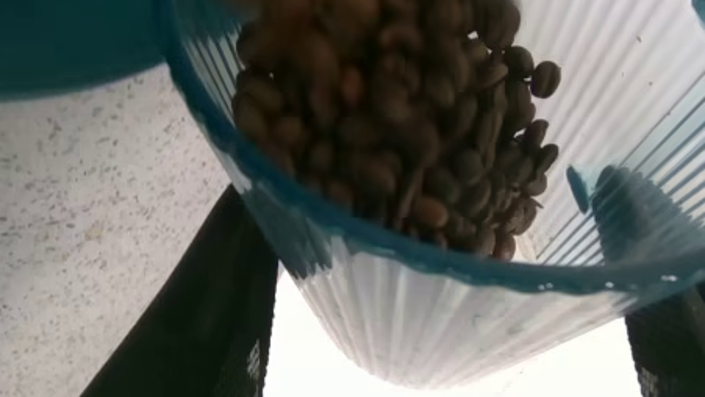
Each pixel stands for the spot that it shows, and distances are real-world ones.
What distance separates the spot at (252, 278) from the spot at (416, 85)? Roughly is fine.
Roughly 50 mm.
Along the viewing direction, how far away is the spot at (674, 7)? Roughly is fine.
Its depth is about 100 mm.
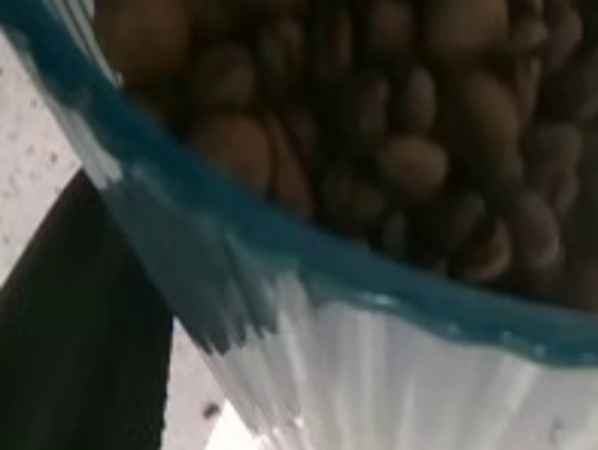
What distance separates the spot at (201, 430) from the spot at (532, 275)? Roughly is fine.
Roughly 504 mm.
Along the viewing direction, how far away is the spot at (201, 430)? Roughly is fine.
Its depth is about 588 mm.
